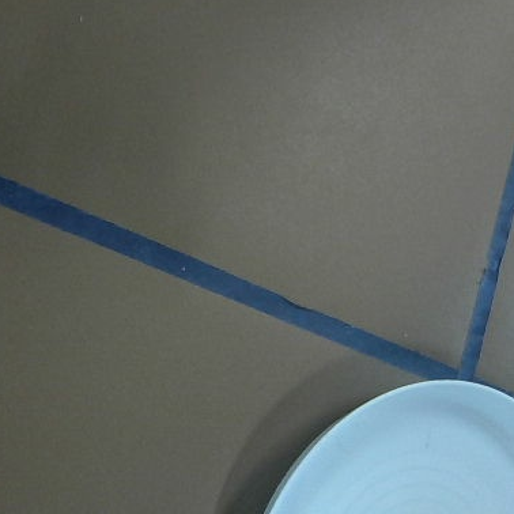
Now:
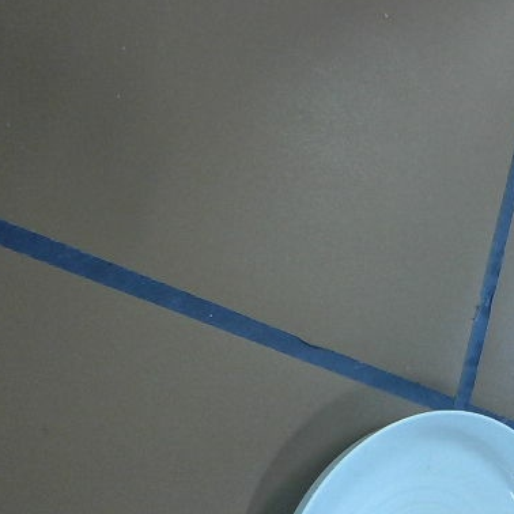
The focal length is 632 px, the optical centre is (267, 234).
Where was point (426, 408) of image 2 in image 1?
[424, 378]
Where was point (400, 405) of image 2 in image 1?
[397, 375]
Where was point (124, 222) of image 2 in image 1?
[85, 160]
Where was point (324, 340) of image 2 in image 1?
[312, 301]
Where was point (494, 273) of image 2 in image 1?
[503, 235]
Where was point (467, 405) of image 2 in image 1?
[471, 378]
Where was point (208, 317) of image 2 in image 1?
[181, 270]
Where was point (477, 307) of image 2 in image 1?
[484, 271]
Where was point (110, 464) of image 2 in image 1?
[66, 430]
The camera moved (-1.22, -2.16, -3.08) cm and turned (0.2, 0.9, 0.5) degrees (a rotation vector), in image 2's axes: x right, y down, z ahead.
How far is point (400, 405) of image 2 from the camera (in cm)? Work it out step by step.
Same point in image 1: (397, 375)
Lens distortion: small
With the camera's turn undone = (397, 375) rotated by (-0.2, -0.9, -0.5) degrees = (388, 376)
Parallax in y = 376 − 405 = -29 px
Pixels from centre = 376 − 234 = 142 px
Depth = (focal length × move down − pixels from centre × move ahead) / parallax = (632 × (-2.16) − 142 × (-3.08)) / (-29) = (-1365.12 − (-437.36)) / (-29) = -927.76 / (-29) = 32.0 cm
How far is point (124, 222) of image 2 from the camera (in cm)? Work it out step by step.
Same point in image 1: (85, 160)
Lens distortion: small
With the camera's turn undone = (85, 160) rotated by (-0.2, -0.9, -0.5) degrees = (74, 164)
Parallax in y = 164 − 222 = -58 px
Pixels from centre = 164 − 234 = -70 px
Depth = (focal length × move down − pixels from centre × move ahead) / parallax = (632 × (-2.16) − (-70) × (-3.08)) / (-58) = (-1365.12 − 215.6) / (-58) = -1580.72 / (-58) = 27.3 cm
